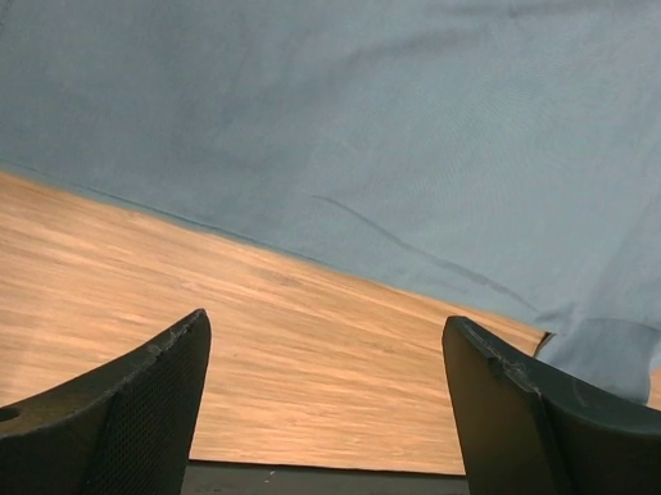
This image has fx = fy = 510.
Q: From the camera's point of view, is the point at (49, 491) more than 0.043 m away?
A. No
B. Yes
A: B. Yes
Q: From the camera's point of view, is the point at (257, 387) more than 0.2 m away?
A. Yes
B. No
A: A. Yes
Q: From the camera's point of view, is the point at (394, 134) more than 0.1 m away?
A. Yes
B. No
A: A. Yes
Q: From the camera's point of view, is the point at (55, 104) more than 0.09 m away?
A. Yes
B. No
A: A. Yes
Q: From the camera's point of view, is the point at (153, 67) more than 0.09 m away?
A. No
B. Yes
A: B. Yes
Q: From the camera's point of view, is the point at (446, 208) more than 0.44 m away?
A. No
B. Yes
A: A. No
